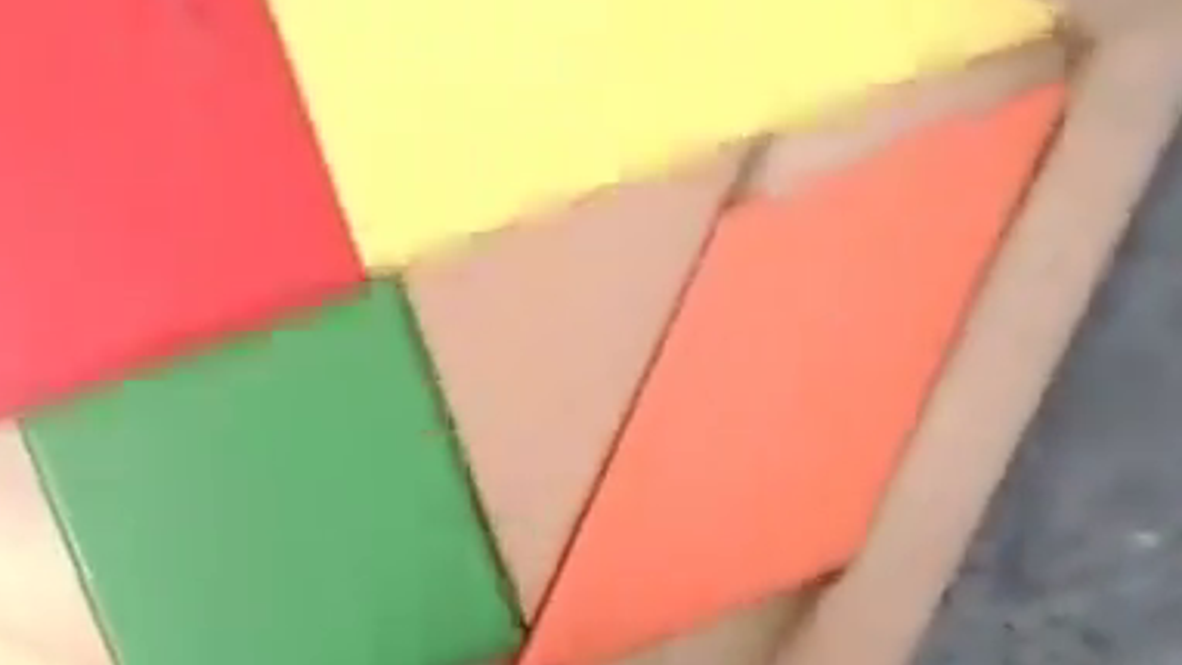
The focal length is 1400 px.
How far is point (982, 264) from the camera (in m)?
0.140
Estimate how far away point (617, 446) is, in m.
0.139
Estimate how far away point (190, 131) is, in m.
0.131
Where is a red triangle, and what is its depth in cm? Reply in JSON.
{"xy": [47, 174], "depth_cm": 13.0}
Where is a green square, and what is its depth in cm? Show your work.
Pixel: (261, 499)
Edges: (93, 604), (462, 462)
Size in pixels = √((462 − 93)² + (604 − 462)²) = 395 px
True size ≈ 3.8 cm
Depth = focal length × true size ÷ size in pixels = 1400 × 3.8 ÷ 395 = 13.5 cm
